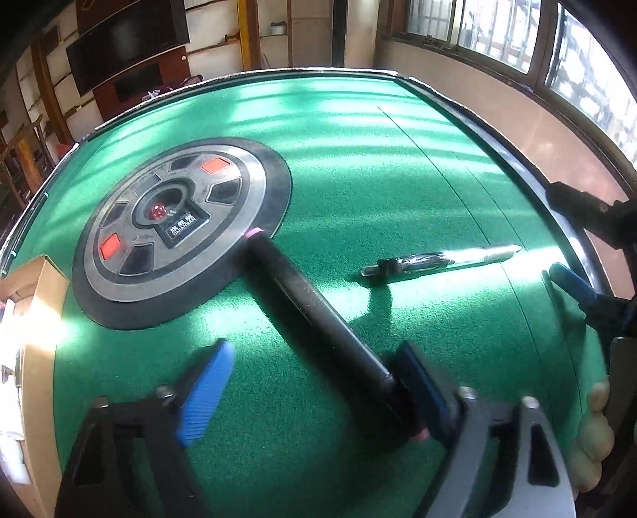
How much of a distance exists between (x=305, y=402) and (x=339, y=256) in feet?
0.285

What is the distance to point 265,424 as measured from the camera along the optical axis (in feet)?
0.327

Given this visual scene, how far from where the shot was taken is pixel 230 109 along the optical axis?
0.300 metres

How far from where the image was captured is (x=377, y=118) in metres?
0.271

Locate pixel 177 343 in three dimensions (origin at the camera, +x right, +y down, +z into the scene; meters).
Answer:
(-0.078, 0.039, 0.120)

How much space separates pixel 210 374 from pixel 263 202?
0.132 meters

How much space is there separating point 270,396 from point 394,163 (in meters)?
0.218

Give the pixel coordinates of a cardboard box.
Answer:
(38,315)

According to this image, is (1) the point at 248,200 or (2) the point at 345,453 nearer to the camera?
(2) the point at 345,453

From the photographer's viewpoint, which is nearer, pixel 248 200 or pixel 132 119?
pixel 248 200

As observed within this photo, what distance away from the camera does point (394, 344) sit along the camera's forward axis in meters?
0.121

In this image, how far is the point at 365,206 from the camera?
0.175 meters

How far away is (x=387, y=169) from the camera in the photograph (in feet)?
0.663

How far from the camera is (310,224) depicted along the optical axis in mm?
164

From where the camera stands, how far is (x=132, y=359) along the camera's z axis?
0.112 meters

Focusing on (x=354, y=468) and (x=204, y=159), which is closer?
(x=354, y=468)

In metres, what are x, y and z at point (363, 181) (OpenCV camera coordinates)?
(0.041, -0.078, 0.191)

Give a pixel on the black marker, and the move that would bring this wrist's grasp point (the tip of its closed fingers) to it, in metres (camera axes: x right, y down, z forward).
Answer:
(319, 315), offset (0.002, -0.015, -0.014)

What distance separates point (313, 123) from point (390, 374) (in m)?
0.278
